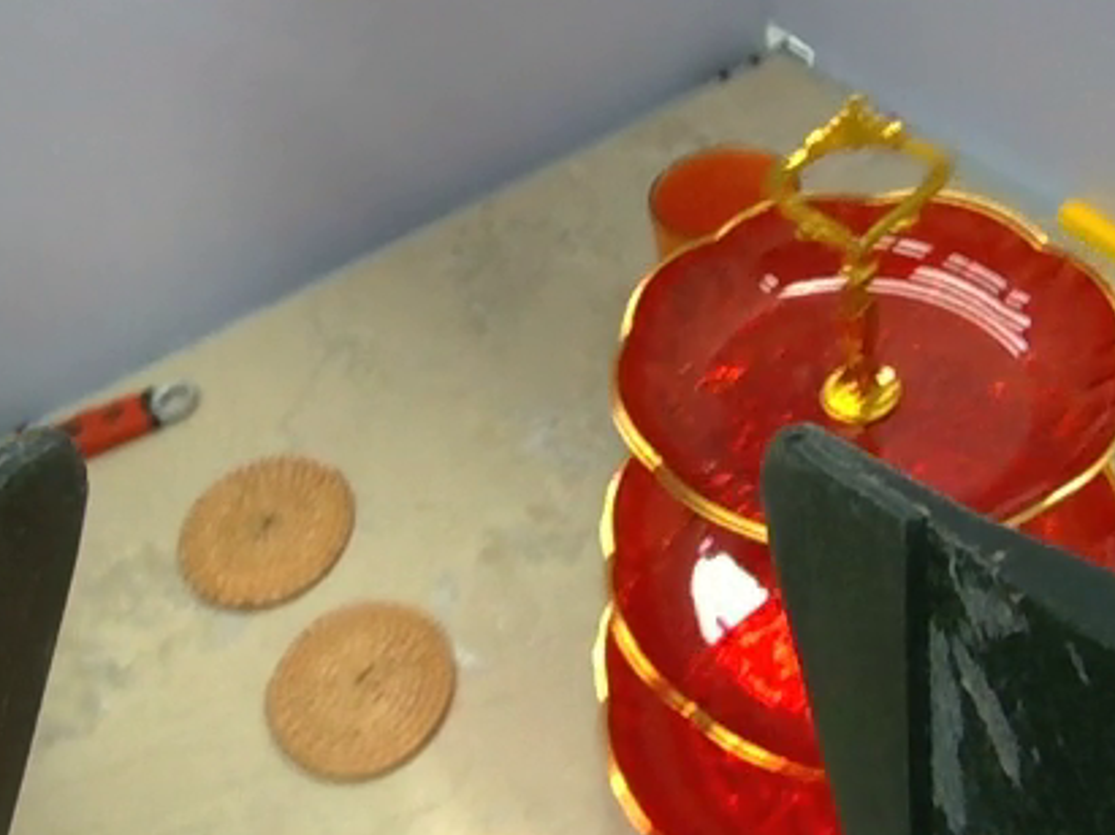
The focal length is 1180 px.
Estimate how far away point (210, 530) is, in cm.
70.3
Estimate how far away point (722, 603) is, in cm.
40.7
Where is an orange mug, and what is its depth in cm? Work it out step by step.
Location: (712, 182)
Edge pixels: (651, 217), (779, 158)
Span in the image = sqrt((779 - 651)^2 + (217 - 158)^2) = 141 px
Physical span: about 8.5 cm
Depth = focal length * physical span / span in the image = 1180 * 8.5 / 141 = 71.1 cm
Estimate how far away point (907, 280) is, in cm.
37.3
